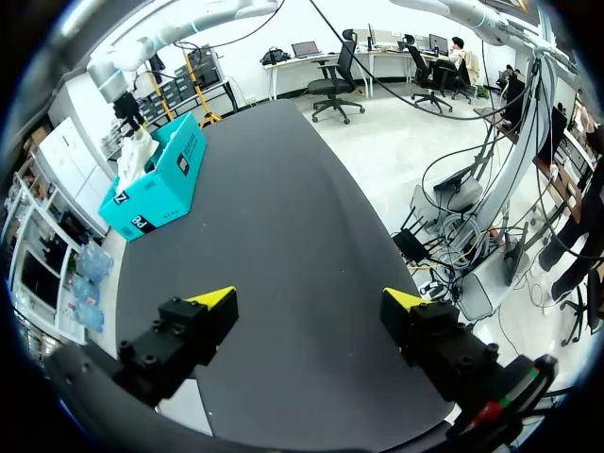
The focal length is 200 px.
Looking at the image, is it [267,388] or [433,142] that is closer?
[267,388]

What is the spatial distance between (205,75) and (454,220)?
9.959 ft

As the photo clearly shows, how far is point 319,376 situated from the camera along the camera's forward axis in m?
0.215

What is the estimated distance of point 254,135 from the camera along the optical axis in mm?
634

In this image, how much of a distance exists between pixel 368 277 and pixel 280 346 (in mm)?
170

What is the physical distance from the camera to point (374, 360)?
216 mm

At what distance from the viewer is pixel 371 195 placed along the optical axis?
4.526 ft

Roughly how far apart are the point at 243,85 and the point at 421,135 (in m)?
2.679

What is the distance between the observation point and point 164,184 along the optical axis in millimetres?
364

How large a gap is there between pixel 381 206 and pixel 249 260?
45.65 inches

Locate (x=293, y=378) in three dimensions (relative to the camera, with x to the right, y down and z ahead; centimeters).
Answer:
(-1.8, 22.3, 21.7)

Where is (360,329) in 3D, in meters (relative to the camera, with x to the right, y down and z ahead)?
(0.077, 0.154, 0.247)

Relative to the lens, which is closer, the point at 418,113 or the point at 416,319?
the point at 416,319

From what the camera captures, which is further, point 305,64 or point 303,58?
point 305,64

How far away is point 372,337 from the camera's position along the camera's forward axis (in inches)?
9.30

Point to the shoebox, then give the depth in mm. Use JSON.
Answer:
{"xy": [156, 179], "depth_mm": 345}

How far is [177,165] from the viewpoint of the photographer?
433mm

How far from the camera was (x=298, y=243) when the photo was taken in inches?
13.79

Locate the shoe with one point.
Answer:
[136, 152]
